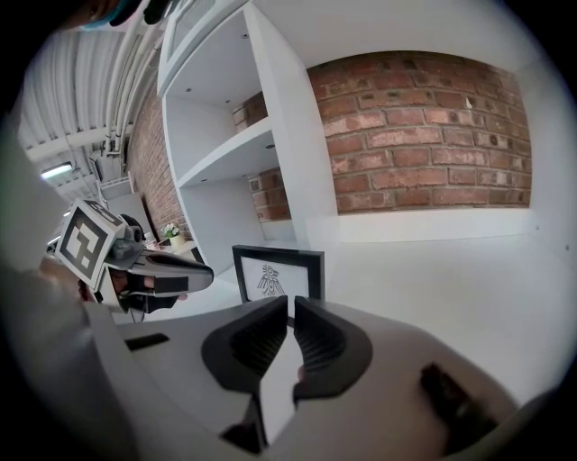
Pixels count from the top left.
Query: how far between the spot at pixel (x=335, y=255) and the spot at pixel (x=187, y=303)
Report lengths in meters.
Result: Just about 0.368 m.
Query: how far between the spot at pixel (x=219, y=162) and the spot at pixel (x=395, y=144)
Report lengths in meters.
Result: Just about 0.440 m.
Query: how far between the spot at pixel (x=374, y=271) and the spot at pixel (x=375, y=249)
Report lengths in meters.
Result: Just about 0.086 m.
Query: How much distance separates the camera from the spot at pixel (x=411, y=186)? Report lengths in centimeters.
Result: 31.4 cm or so.
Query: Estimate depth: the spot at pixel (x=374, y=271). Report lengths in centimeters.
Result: The depth is 23.9 cm.
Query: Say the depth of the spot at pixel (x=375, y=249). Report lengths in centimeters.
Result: Close to 30.6 cm.
